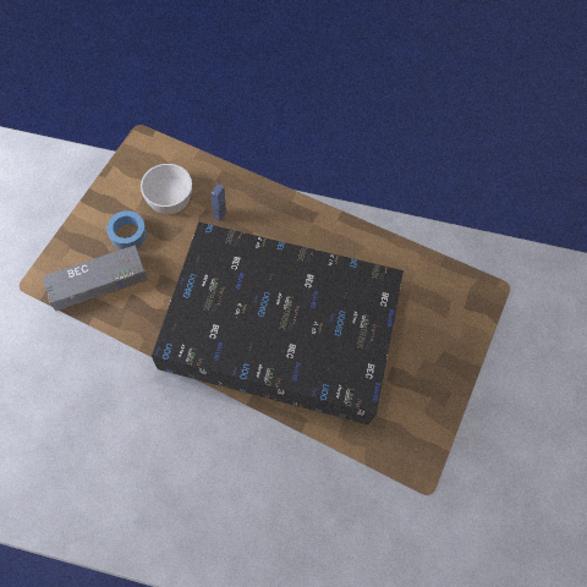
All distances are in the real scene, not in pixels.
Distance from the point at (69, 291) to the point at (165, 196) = 18 centimetres
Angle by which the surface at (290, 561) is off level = 0 deg
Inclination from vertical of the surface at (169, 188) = 90 deg
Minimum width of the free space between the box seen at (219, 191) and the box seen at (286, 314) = 3 centimetres
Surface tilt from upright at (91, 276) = 90 deg
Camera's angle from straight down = 24 deg
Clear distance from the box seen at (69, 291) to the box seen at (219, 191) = 11 centimetres
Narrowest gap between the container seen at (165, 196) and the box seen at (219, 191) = 4 centimetres
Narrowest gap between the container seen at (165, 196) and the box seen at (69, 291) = 6 centimetres
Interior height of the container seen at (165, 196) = 2 centimetres
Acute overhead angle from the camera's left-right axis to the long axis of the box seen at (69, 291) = 23 deg
